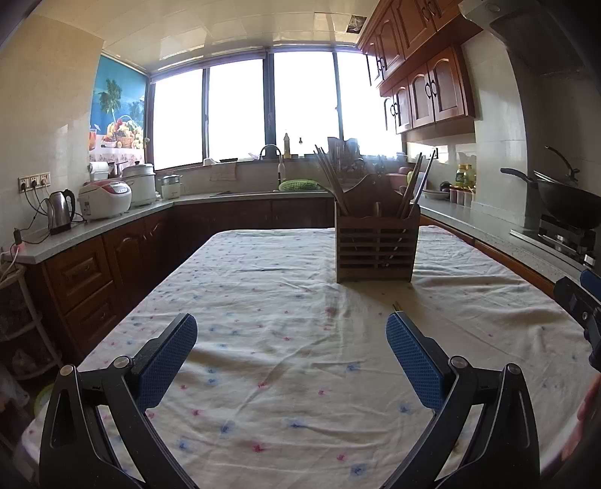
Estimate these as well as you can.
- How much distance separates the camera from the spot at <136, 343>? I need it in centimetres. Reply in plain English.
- The camera sees the spot at <136, 343> at a depth of 23.2 cm.
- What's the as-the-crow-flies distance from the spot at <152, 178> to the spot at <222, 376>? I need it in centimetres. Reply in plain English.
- In the real scene, the spot at <152, 178> and the spot at <222, 376> are separated by 167.3 cm, point to point.
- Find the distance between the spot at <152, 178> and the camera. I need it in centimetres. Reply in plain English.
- The spot at <152, 178> has a depth from the camera of 143.8 cm.
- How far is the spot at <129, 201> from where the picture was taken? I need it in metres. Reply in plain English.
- Along the camera's viewing axis, the spot at <129, 201> is 1.074 m out.
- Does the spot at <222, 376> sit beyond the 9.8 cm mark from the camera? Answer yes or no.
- yes
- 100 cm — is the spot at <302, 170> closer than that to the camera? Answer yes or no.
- no
